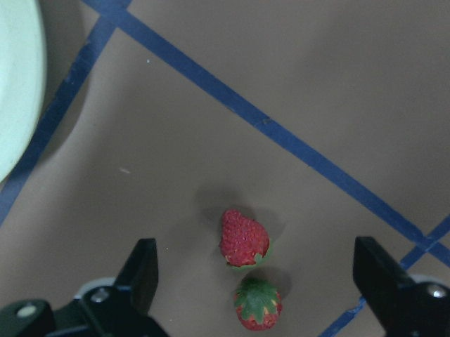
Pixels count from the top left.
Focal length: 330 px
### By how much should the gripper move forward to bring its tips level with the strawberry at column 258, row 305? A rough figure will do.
3 centimeters

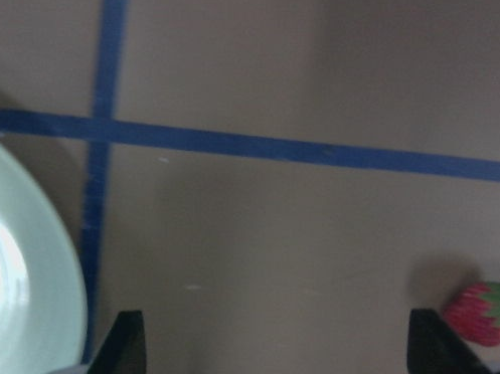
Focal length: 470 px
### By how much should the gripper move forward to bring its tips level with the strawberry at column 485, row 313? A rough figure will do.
8 centimeters

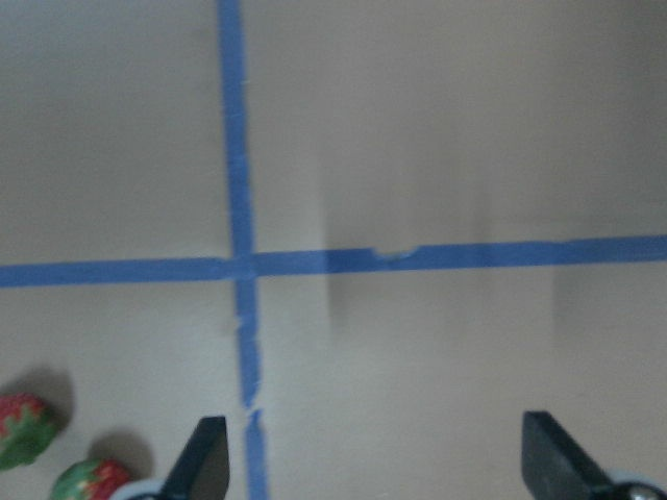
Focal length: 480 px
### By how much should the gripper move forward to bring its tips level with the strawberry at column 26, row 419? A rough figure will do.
4 centimeters

